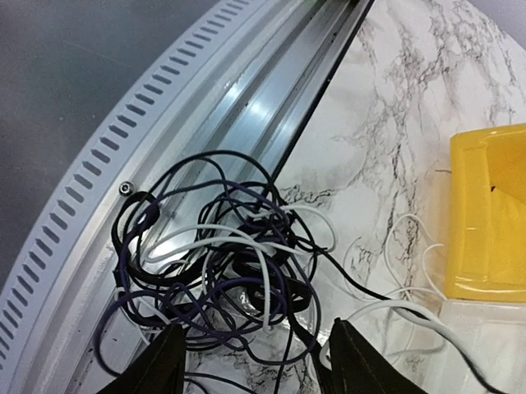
**Compute the lateral displacement of the metal rail at column 247, row 107 from the center of the fingertips. Answer in millimeters.**
6 millimetres left.

**What is the distance between the camera and the metal rail at column 247, row 107?
[A] 407 millimetres
[B] 196 millimetres**
B

**In camera terms, does the TCP go up or down to point at the metal rail at column 247, row 107?
[A] up
[B] down**
A

